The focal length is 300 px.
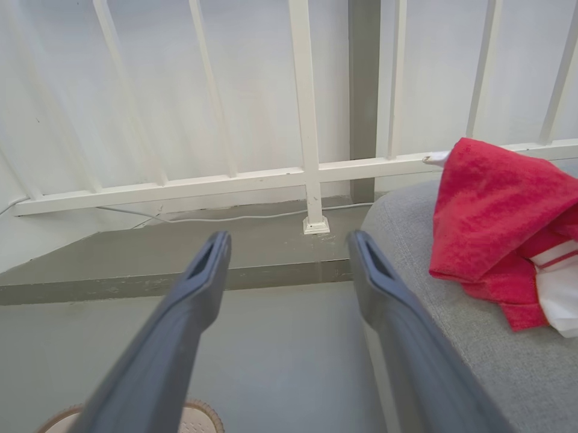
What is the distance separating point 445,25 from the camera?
2.675 ft

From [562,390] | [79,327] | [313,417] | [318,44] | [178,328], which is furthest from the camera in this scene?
[318,44]

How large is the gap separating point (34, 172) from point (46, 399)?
61.2cm

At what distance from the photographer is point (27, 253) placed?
0.871 meters

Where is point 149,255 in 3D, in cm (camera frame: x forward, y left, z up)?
(84.1, 40.7, -11.4)

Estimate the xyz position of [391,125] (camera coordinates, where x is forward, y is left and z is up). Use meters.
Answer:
(0.725, -0.248, 0.222)

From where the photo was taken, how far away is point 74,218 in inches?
36.74

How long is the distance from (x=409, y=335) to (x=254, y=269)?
69.7 centimetres

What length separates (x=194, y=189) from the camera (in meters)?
0.781

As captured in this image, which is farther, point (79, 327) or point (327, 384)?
point (79, 327)

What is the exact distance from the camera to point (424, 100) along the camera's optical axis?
922 mm

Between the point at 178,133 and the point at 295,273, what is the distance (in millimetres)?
610

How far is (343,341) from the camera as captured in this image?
61.9 centimetres

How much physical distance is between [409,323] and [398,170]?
0.743 meters

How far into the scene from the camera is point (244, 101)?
0.918 m

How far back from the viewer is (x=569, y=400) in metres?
0.190

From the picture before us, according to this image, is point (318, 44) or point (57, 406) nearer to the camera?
point (57, 406)

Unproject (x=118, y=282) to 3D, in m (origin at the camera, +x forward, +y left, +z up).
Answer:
(0.771, 0.458, -0.178)

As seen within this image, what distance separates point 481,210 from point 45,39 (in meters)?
1.130

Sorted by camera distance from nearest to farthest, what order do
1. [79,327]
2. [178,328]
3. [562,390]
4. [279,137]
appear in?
[178,328]
[562,390]
[79,327]
[279,137]

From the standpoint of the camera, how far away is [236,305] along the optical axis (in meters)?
0.735

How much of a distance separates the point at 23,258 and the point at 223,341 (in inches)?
28.86
